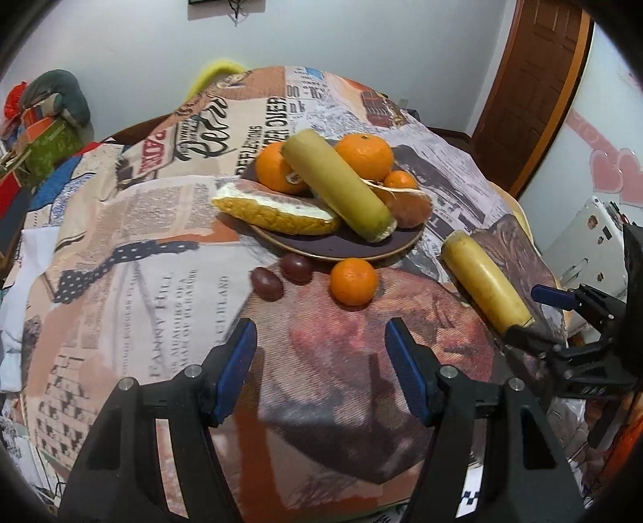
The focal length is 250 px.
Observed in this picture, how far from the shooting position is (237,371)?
0.282 ft

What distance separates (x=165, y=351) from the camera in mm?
131

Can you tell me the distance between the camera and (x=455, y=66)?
1.285 meters

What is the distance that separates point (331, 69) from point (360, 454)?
1.695 meters

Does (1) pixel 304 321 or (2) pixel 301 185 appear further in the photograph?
(2) pixel 301 185

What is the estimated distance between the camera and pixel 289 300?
0.173m

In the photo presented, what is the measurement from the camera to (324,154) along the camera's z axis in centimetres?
18.2

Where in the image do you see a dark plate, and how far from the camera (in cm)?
(322, 248), 20.1 cm

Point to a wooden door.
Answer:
(535,81)

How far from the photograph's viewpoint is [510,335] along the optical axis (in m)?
0.146

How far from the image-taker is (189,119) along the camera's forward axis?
349 mm

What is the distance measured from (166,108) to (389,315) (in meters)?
1.579

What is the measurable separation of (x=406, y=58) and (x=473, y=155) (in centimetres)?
112.4

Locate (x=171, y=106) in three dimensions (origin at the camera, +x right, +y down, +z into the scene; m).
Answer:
(-0.877, -0.889, 1.033)

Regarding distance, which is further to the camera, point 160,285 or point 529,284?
point 529,284

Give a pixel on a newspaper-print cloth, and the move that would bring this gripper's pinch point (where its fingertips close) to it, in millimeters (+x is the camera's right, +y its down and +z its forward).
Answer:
(161, 262), offset (-128, -33, 37)

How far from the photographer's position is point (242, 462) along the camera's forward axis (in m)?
0.100

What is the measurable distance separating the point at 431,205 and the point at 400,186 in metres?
0.046

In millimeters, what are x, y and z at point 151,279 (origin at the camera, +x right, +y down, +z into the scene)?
(-131, 15, 156)

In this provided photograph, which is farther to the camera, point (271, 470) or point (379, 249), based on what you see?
point (379, 249)
